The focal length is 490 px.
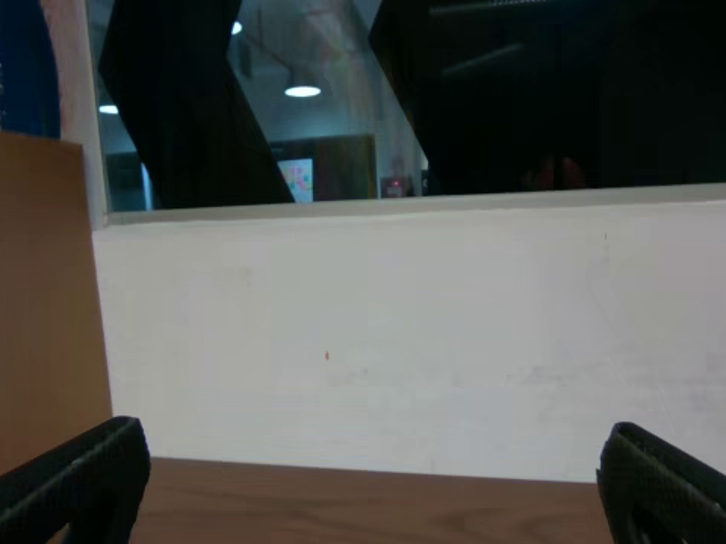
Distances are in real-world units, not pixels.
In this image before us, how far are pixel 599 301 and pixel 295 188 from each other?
42.8cm

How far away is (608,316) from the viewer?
596 millimetres

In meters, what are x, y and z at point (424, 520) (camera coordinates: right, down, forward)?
(0.072, 0.293, 0.574)

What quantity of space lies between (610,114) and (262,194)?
1.550 ft

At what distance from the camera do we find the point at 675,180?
0.600m

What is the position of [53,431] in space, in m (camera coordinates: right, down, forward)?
(-0.409, 0.211, 0.649)

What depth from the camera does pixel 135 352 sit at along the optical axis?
744 millimetres

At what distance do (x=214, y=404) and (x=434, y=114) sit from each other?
0.520 metres

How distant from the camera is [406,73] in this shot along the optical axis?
64.4cm

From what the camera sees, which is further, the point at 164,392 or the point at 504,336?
the point at 164,392

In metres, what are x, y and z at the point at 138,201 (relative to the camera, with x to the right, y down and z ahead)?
(-0.342, -0.107, 0.750)

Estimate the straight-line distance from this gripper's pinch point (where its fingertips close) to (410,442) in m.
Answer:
0.616

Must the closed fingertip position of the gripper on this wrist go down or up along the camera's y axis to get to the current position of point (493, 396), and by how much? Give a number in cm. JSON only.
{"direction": "down", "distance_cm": 13.0}

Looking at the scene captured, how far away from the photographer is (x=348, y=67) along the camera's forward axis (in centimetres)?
65.8

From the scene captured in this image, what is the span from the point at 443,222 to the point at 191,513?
1.582ft

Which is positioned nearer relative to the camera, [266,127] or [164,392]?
[266,127]

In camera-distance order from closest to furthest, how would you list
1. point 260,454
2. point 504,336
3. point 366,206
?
1. point 504,336
2. point 366,206
3. point 260,454

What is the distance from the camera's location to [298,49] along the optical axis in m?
0.666

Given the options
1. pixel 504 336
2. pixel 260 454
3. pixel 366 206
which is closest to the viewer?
pixel 504 336

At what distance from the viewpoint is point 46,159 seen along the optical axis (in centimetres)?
63.8

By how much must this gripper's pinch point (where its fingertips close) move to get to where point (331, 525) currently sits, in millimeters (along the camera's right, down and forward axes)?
(-37, 265, 481)

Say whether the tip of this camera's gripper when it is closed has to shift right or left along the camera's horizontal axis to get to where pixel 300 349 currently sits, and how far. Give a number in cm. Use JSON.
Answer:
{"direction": "left", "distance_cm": 8.8}

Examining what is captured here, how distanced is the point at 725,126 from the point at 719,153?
0.106 ft

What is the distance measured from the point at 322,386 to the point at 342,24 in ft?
1.608

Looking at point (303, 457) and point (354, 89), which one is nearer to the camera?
point (354, 89)

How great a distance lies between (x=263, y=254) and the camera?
0.677 meters

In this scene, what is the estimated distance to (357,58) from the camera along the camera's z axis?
65.3 cm
